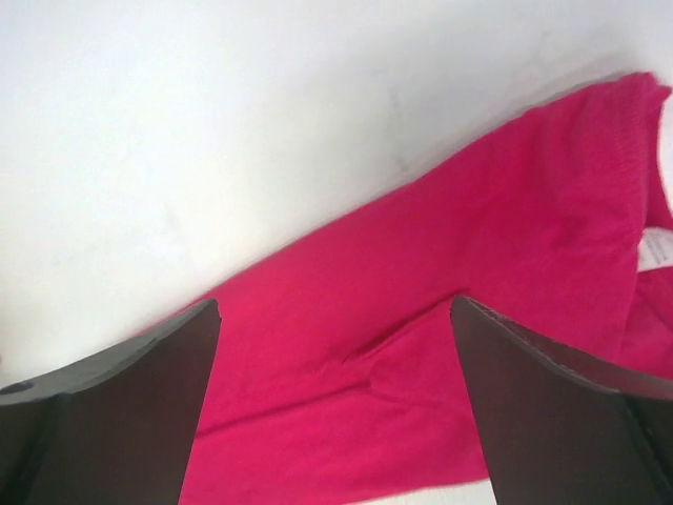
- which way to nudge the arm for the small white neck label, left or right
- Right
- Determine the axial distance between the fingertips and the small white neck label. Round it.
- About 6 cm
